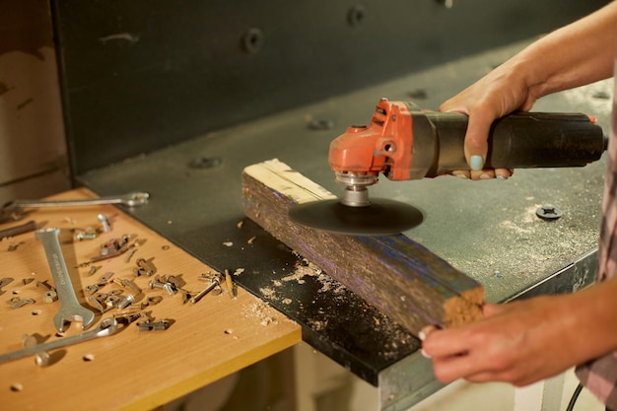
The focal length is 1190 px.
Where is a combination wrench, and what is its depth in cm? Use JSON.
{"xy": [62, 283], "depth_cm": 115.1}
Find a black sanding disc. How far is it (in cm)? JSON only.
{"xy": [358, 217], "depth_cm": 111.1}
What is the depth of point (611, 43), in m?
1.144
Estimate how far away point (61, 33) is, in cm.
134.9
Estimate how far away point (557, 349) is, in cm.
93.8
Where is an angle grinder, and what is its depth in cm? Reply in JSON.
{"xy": [437, 155], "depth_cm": 109.5}
